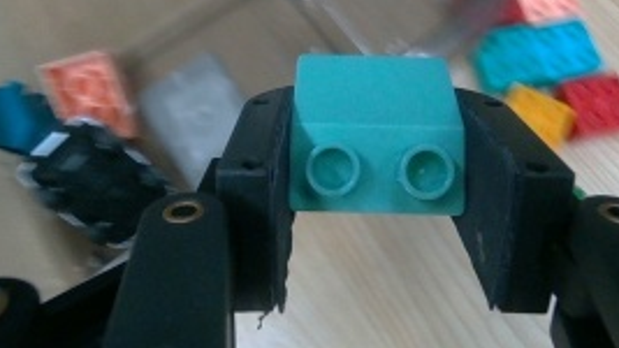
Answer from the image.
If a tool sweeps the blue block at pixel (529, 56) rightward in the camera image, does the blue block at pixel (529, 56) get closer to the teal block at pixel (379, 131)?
no
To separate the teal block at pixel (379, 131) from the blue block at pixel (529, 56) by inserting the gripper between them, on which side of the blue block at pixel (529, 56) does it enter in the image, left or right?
left
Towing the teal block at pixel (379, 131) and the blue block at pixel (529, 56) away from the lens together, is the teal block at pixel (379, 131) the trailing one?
yes
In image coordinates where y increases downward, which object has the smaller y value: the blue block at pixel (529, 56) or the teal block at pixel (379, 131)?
the blue block
